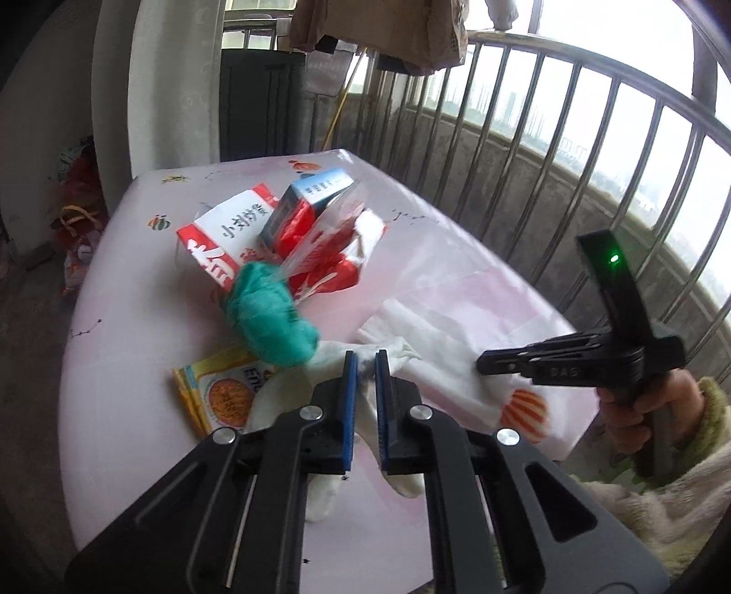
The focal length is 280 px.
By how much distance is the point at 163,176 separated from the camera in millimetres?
455

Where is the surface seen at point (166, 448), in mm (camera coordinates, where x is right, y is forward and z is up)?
(-141, 136, -111)

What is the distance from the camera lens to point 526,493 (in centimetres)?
4.3

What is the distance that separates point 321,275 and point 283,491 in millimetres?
179

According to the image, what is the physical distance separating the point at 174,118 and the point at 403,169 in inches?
45.85

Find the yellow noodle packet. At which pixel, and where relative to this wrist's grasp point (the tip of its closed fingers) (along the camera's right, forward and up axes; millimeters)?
(219, 393), offset (-110, 48, -41)

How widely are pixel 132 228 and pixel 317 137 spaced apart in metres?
1.49

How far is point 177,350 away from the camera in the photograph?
0.648 ft

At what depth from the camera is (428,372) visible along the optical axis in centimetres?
23.2

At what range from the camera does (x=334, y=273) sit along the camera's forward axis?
0.21m

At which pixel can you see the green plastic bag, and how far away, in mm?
(269, 320), 158 mm

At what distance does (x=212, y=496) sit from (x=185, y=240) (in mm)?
216

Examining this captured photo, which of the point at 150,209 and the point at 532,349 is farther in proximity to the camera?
the point at 150,209

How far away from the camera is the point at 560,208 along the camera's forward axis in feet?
2.39

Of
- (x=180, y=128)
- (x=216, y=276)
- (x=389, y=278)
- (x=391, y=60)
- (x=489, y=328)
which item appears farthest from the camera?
(x=391, y=60)

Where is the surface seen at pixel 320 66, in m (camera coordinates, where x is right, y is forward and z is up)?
(-0.229, 1.062, 1.143)

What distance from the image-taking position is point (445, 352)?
250mm

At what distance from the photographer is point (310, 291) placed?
21.6 cm

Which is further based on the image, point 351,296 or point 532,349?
point 351,296
